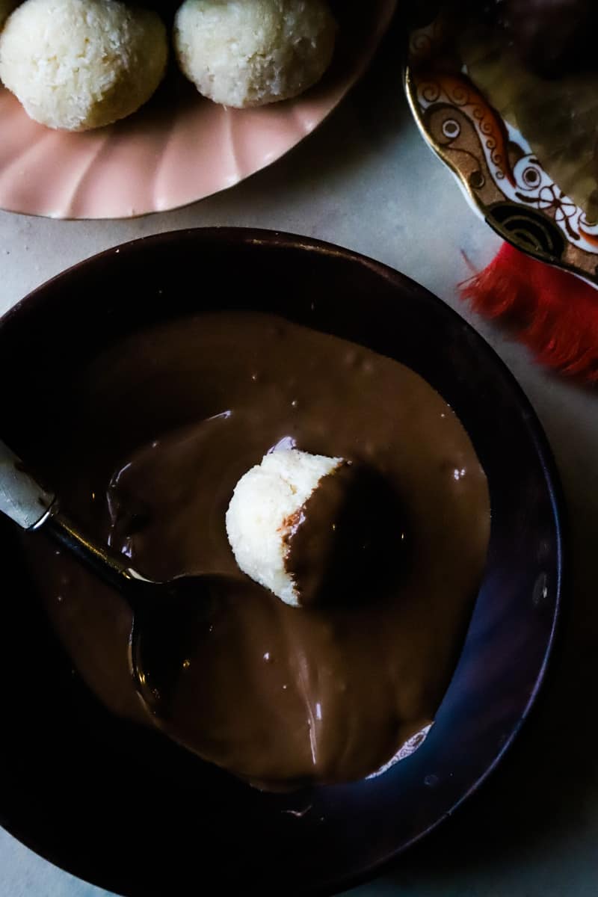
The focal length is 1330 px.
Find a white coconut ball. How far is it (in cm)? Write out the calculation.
Pixel: (273, 515)
Opposite edges: (255, 579), (292, 448)
Size in pixels = sqrt((292 - 255)^2 + (579 - 448)^2) = 136 px
Real size ≈ 3.4 cm
Distance = focal length * real size / size in pixels = 1330 * 3.4 / 136 = 33.2 cm
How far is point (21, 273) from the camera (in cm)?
37.1
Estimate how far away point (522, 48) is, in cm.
34.3
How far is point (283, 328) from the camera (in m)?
0.346
